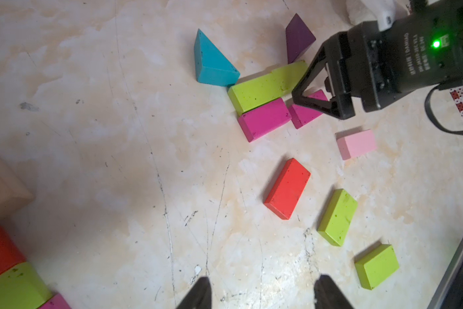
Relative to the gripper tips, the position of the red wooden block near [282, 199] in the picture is higher.
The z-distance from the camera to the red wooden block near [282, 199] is 24.3 centimeters.
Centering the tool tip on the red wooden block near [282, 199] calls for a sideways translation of 2.1 centimeters right.
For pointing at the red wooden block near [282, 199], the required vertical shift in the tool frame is down.
